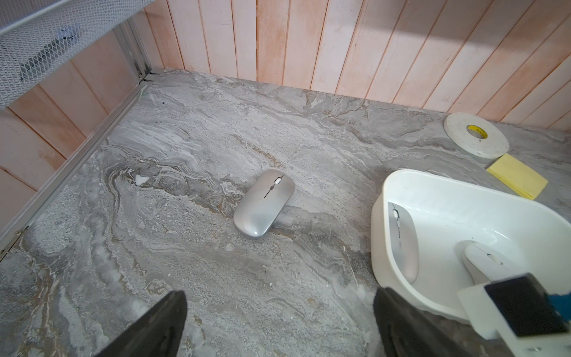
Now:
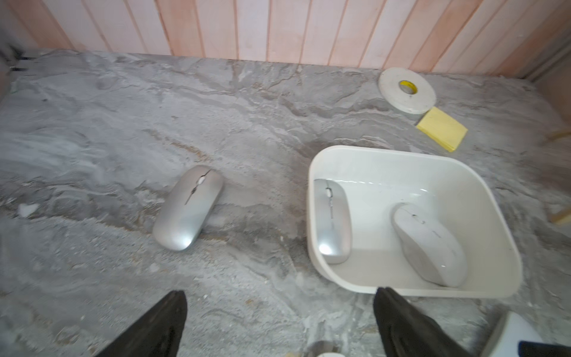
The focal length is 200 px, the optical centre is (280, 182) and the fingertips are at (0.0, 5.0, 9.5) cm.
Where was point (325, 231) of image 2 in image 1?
[394, 248]
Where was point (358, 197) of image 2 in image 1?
[423, 225]
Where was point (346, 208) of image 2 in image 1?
[413, 232]
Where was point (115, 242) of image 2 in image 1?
[201, 219]
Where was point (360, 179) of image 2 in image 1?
[427, 208]
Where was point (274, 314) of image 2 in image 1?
[333, 319]
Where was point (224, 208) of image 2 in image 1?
[292, 209]
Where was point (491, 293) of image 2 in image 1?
out of view
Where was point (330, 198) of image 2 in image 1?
[397, 219]
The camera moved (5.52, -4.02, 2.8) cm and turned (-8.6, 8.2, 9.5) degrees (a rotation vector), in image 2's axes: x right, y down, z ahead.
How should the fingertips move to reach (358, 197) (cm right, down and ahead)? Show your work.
Same point in image 1: (423, 225)
Lens distortion: small
With the camera's turn undone = (423, 225) rotated by (8.6, -8.2, -9.5) degrees = (384, 173)
Disparity in x = 384 − 358 = 26 px
Pixels from centre = 384 − 280 = 104 px
Depth = (focal length × move right − pixels from centre × move ahead) ÷ disparity = (200 × 5.52 − 104 × 2.8) ÷ 26 = (1104 − 291.2) ÷ 26 = 812.8 ÷ 26 = 31.3 cm
Right of the camera ≈ 12.2 cm
Down from the camera ≈ 2.1 cm
Offset = (right, down, depth) − fingertips = (12.2, 2.1, 31.3) − (0.0, 5.0, 9.5) = (12.2, -2.9, 21.8) cm
Is that point where the fingertips would close? no
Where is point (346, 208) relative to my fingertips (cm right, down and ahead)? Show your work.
Same point in image 1: (413, 232)
Lens distortion: small
With the camera's turn undone = (413, 232) rotated by (8.6, -8.2, -9.5) degrees = (377, 180)
Disparity in x = 377 − 346 = 31 px
Pixels from centre = 377 − 280 = 97 px
Depth = (focal length × move right − pixels from centre × move ahead) ÷ disparity = (200 × 5.52 − 97 × 2.8) ÷ 31 = (1104 − 271.6) ÷ 31 = 832.4 ÷ 31 = 26.9 cm
Right of the camera ≈ 8.9 cm
Down from the camera ≈ 3.2 cm
Offset = (right, down, depth) − fingertips = (8.9, 3.2, 26.9) − (0.0, 5.0, 9.5) = (8.9, -1.8, 17.4) cm
Is that point where the fingertips would close? no
